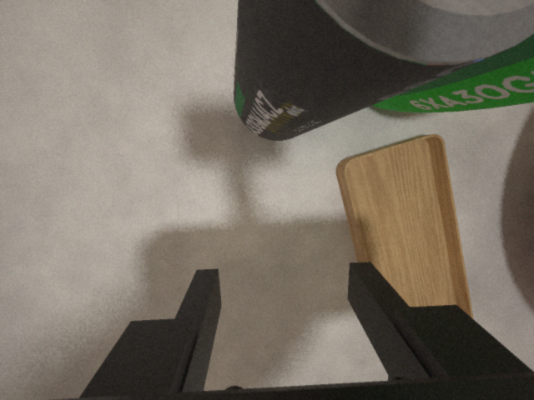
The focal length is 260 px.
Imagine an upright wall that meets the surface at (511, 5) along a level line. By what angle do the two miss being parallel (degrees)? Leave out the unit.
90

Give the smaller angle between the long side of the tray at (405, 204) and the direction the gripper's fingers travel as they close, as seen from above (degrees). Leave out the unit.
76

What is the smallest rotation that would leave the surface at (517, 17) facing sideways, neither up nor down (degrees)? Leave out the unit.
45

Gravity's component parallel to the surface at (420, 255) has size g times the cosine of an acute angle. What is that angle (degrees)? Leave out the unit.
90

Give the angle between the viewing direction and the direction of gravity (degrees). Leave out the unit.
11

